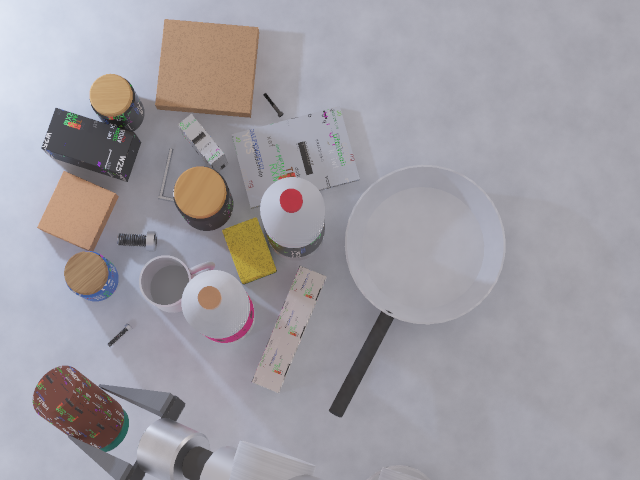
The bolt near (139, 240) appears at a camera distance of two hundred three centimetres.
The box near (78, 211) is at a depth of two hundred three centimetres.
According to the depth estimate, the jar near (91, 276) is one hundred ninety-five centimetres from the camera.
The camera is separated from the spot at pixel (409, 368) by two hundred three centimetres.
